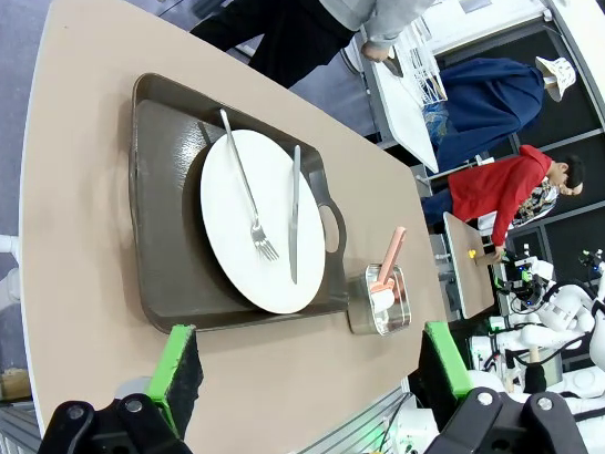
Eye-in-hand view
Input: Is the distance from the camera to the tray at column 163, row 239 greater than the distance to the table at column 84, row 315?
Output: yes
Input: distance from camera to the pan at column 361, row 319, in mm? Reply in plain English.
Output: In camera coordinates, the pan at column 361, row 319 has a depth of 666 mm.
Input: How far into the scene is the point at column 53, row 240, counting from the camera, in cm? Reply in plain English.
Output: The distance from the camera to the point at column 53, row 240 is 30.3 cm.
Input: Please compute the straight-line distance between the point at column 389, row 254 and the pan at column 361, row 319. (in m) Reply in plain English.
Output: From the point at column 389, row 254 to the pan at column 361, row 319 it is 0.129 m.
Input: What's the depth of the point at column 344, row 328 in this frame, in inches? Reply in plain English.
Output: In camera coordinates, the point at column 344, row 328 has a depth of 26.3 in.
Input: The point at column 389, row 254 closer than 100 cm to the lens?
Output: yes
